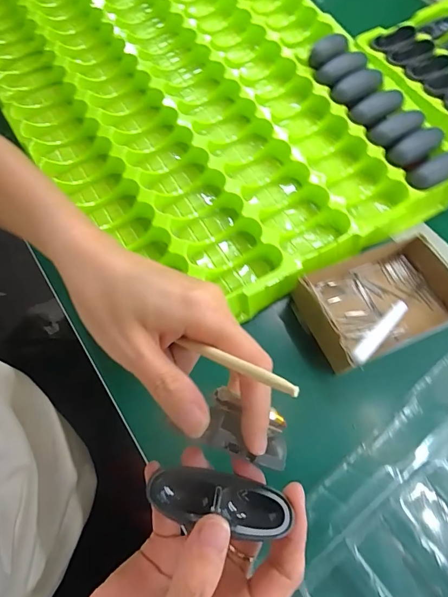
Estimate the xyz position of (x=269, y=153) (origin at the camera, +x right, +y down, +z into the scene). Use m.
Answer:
(0.046, -0.150, 0.374)

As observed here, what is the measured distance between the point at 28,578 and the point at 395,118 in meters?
0.54

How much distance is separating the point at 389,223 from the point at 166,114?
249mm

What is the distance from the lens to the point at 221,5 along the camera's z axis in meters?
0.44

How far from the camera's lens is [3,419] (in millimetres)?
335

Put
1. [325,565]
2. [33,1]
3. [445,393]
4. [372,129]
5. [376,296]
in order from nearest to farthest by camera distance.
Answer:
[325,565] < [445,393] < [376,296] < [372,129] < [33,1]

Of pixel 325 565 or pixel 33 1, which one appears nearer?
pixel 325 565

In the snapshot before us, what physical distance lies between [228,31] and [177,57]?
0.245ft

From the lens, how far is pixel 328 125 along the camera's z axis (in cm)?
39.4

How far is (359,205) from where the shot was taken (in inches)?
14.71

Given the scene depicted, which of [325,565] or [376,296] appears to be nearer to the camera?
[325,565]

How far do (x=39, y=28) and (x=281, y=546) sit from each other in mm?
549

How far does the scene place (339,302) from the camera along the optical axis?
33.4 centimetres

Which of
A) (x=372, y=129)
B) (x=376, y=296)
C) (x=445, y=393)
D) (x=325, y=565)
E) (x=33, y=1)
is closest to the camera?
(x=325, y=565)

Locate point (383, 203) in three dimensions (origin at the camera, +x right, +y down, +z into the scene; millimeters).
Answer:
(160, -97, 379)

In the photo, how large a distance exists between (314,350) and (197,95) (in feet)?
1.00

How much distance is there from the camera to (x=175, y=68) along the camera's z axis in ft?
1.36

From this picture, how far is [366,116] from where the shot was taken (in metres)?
0.38

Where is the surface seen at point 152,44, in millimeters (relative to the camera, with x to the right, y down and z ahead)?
(-88, -311, 430)

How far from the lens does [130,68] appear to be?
405 mm

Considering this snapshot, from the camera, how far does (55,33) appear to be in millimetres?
412

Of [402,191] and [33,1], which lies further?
[33,1]

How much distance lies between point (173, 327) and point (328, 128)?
12.85 inches
